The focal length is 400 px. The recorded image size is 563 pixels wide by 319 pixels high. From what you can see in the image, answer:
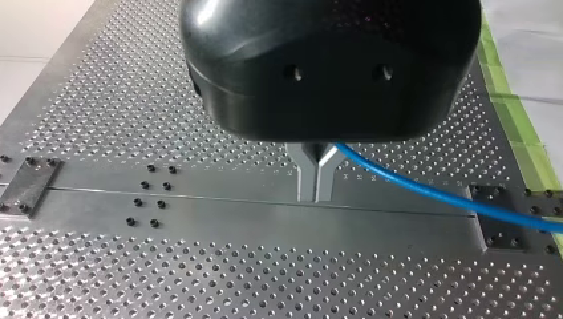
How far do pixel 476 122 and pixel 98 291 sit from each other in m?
0.594

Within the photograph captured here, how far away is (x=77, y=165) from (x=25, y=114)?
156 millimetres

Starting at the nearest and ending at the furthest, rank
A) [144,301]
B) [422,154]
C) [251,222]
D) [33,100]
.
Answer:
[144,301] < [251,222] < [422,154] < [33,100]

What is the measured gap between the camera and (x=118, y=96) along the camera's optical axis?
0.678 meters

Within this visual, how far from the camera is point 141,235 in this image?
1.655ft

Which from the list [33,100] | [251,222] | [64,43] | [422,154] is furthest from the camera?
[64,43]

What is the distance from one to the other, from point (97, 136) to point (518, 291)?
0.607m

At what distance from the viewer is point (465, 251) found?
500mm

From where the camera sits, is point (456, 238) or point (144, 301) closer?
point (144, 301)

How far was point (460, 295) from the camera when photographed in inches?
18.27

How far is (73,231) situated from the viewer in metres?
0.506

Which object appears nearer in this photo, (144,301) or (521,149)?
(144,301)

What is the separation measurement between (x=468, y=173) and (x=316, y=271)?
0.900 ft

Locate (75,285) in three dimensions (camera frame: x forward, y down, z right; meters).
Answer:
(0.461, 0.128, -0.240)

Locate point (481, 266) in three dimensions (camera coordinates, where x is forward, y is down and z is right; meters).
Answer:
(0.488, 0.114, 0.235)

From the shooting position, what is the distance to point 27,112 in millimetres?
646

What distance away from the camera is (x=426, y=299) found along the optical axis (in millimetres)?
460

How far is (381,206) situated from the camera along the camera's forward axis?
542 mm

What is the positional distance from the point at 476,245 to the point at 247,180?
12.14 inches

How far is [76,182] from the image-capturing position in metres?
0.556

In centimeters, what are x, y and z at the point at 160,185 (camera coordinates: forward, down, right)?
(55.6, 1.8, -17.4)

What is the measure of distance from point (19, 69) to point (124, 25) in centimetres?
20.9

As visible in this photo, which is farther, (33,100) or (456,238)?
(33,100)
